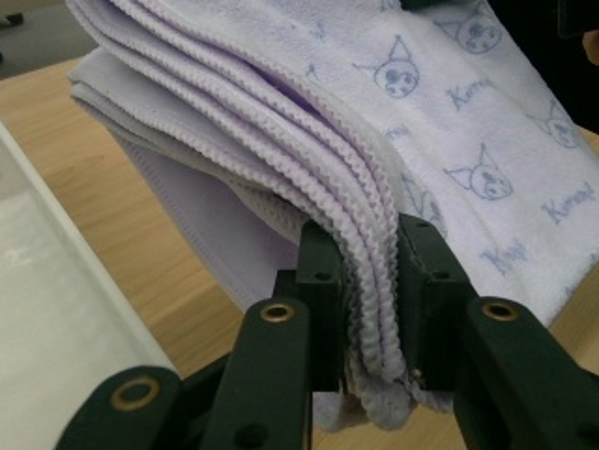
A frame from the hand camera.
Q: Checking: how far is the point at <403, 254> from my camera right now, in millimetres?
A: 91 mm
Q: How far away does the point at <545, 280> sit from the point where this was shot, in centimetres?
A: 14 cm
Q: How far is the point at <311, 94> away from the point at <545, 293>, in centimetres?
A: 11 cm
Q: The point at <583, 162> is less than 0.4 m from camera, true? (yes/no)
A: Yes
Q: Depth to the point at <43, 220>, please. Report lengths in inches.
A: 12 in
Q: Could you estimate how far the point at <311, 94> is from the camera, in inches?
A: 4 in
